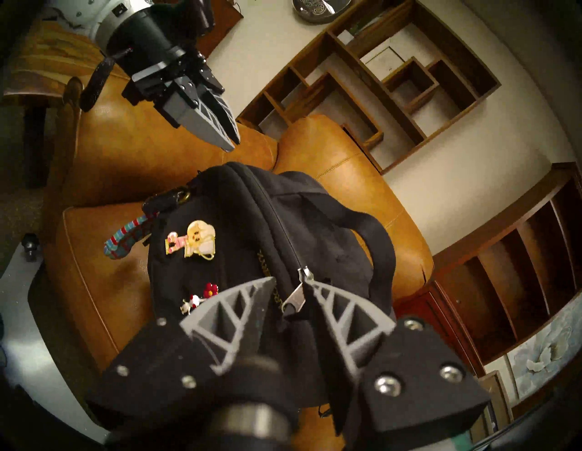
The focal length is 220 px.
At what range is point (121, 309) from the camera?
0.33 meters

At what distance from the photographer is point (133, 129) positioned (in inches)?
14.49

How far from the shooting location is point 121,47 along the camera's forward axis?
6.60 inches

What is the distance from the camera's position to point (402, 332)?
6.7 centimetres

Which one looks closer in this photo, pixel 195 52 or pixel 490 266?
pixel 195 52

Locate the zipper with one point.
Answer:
[305,274]

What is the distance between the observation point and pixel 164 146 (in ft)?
1.42

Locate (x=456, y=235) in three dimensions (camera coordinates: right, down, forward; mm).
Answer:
(1284, 119, 1545)

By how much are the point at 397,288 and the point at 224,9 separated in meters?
2.56

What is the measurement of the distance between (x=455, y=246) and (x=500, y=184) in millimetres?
578

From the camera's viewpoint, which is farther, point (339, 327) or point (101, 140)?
point (101, 140)

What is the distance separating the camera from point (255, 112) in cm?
188.3

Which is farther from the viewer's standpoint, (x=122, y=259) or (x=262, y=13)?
(x=262, y=13)

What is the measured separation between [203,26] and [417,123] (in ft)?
5.97

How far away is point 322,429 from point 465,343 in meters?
1.55

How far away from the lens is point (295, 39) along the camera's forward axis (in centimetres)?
176.0

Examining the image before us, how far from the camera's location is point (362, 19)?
4.721 ft

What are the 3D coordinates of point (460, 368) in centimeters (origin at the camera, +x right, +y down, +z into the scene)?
(4.7, 4.1, 4.9)
